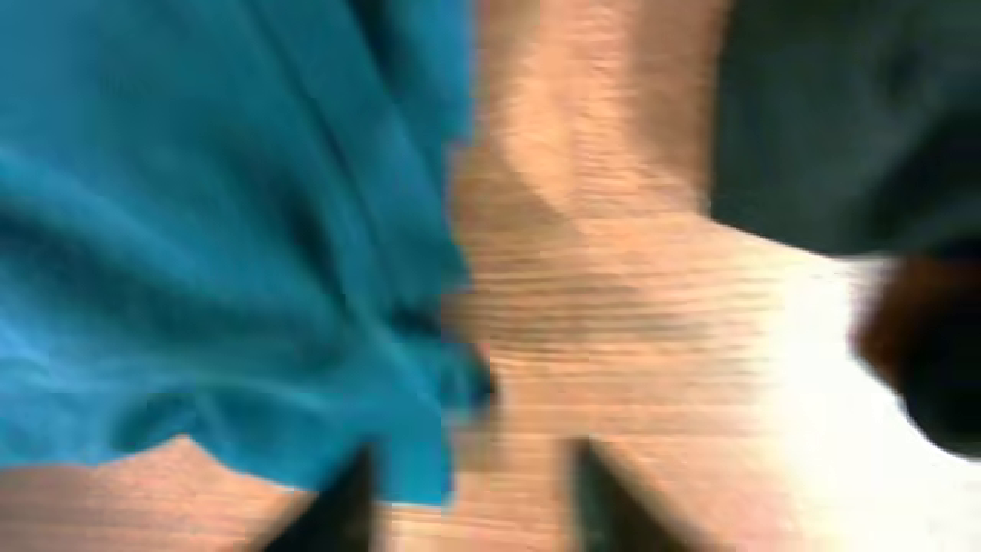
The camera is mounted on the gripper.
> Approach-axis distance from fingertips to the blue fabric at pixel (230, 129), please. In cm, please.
6.8
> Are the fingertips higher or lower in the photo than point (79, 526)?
higher
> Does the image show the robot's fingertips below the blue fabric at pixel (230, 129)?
yes
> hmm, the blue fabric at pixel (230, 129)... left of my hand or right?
left
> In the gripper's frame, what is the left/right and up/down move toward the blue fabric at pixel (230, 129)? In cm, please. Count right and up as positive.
(-7.1, 5.1)
